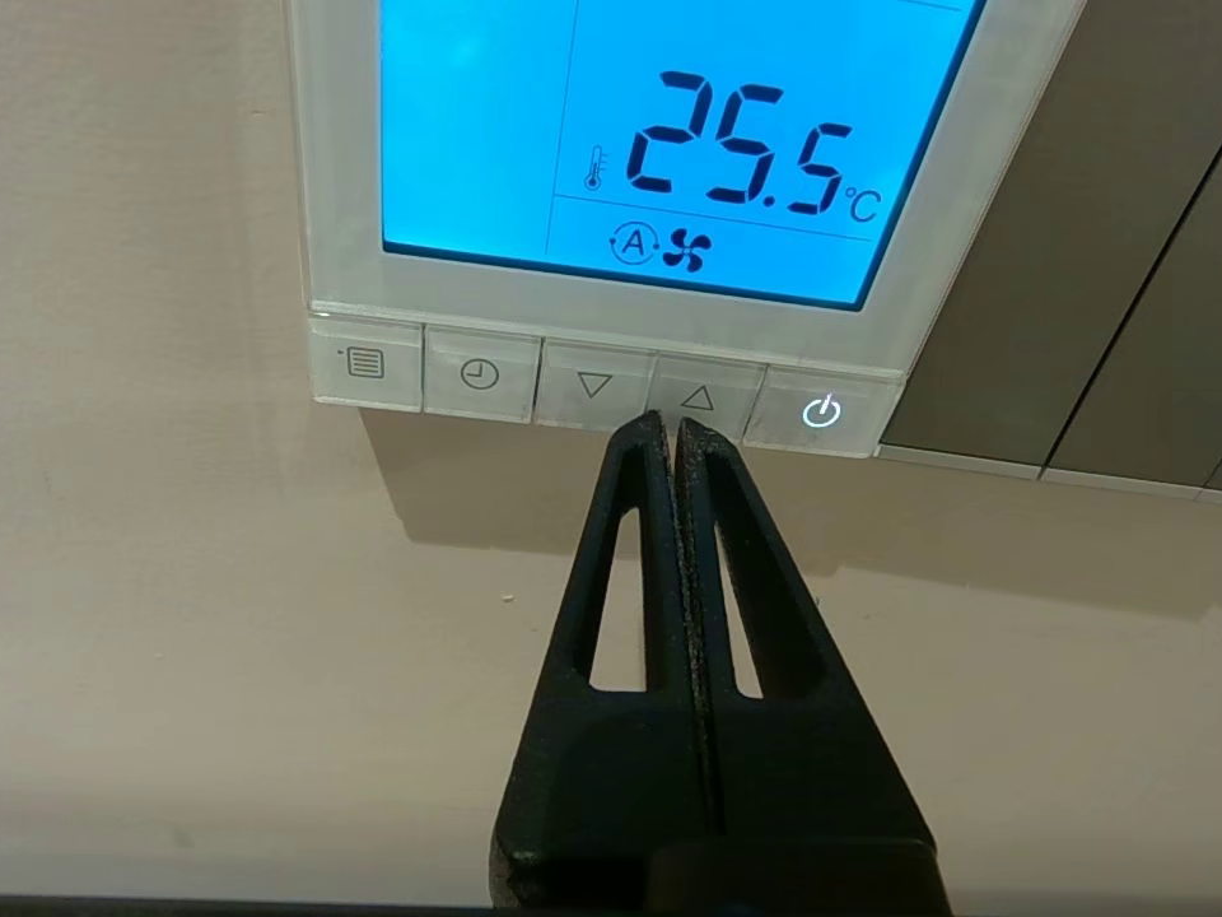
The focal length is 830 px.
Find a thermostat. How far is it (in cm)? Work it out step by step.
Position in the image: (649, 192)
Opposite edges: (306, 227), (975, 227)
Apparent size = 975 - 306 = 669 px
Physical size ≈ 8.6 cm
Distance from the camera = focal length × physical size / apparent size = 830 × 8.6 / 669 = 10.7 cm
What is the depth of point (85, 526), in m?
0.16
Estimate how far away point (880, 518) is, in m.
0.16
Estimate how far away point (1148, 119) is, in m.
0.10
